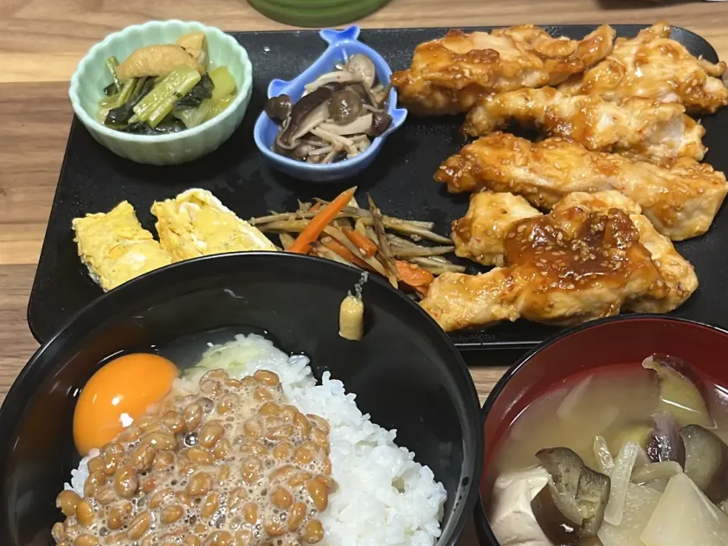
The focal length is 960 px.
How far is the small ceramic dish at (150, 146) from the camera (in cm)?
44.7
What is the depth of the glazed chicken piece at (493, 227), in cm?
41.0
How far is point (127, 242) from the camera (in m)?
0.399
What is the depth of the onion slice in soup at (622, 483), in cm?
30.7
